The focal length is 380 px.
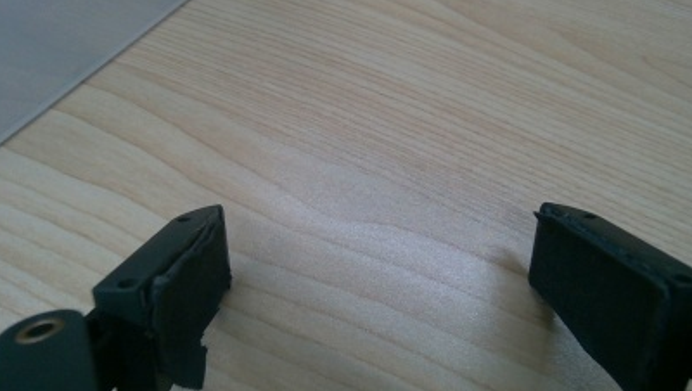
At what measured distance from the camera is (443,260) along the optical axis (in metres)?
0.105

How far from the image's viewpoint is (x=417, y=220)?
110 millimetres

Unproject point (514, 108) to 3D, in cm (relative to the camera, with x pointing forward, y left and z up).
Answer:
(13.1, -5.9, 3.1)

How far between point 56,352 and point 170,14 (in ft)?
0.488

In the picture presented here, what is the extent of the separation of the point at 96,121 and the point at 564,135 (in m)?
0.159

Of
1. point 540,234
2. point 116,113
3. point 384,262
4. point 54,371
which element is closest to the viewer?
point 54,371

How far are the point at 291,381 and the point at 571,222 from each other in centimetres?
7.2

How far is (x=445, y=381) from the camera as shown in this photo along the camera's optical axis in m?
0.091

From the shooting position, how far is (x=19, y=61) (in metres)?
0.143

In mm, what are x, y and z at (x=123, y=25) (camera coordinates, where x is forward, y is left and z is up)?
(153, 91, 70)

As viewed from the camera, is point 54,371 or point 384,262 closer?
point 54,371

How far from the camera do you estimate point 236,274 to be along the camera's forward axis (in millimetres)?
103

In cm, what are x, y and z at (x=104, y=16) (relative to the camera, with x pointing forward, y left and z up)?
(15.5, 10.0, 7.4)

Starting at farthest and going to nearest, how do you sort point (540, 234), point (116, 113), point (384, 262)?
point (116, 113)
point (384, 262)
point (540, 234)

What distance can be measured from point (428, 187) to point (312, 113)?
4.7 centimetres

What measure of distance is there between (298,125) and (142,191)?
5.3cm

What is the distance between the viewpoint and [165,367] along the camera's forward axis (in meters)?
0.059

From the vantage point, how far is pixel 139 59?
144mm

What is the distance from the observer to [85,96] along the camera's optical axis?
135 millimetres

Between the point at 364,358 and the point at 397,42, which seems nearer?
the point at 364,358

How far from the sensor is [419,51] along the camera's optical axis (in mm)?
145

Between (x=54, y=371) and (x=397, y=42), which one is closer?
(x=54, y=371)
